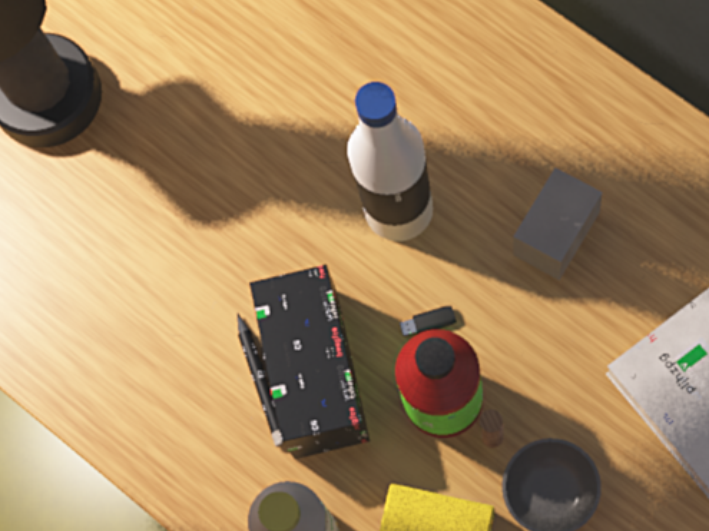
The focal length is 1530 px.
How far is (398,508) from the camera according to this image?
123.9 centimetres

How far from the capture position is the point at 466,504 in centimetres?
123.4

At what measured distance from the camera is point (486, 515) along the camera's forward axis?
1.23 meters

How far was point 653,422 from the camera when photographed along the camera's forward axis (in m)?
1.25

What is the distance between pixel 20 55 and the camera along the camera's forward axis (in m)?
1.28

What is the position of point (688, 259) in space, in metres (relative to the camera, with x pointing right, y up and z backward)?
(0.287, 0.005, -1.306)

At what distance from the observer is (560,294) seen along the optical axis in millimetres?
1308

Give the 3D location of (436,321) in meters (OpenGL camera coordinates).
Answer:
(0.069, -0.047, -1.302)

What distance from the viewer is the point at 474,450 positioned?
127.4cm

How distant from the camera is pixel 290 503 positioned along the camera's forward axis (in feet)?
3.73

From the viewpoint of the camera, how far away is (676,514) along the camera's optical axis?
1.24m
